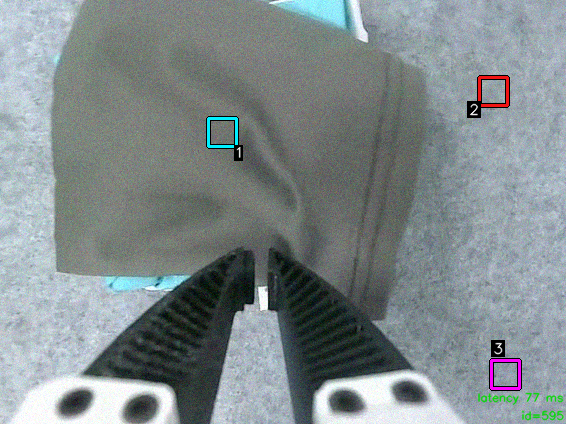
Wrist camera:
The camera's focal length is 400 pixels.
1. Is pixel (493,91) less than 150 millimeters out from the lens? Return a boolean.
false
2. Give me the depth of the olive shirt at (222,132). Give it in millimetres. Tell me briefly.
Close to 163 millimeters.
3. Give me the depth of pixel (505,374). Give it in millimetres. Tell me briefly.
Close to 261 millimeters.
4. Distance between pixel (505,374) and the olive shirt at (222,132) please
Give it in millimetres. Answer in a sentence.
That's roughly 240 millimeters.
